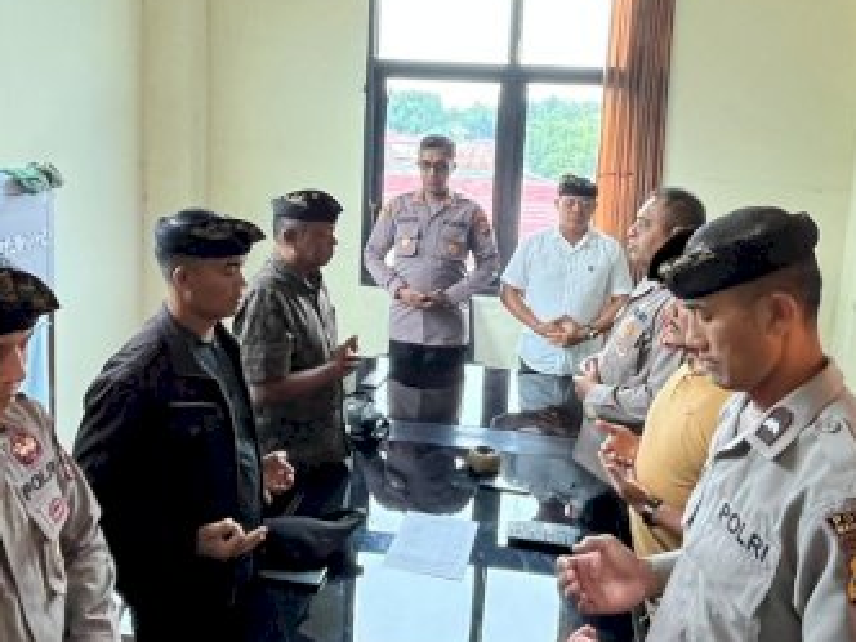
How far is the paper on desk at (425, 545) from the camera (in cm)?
175.9
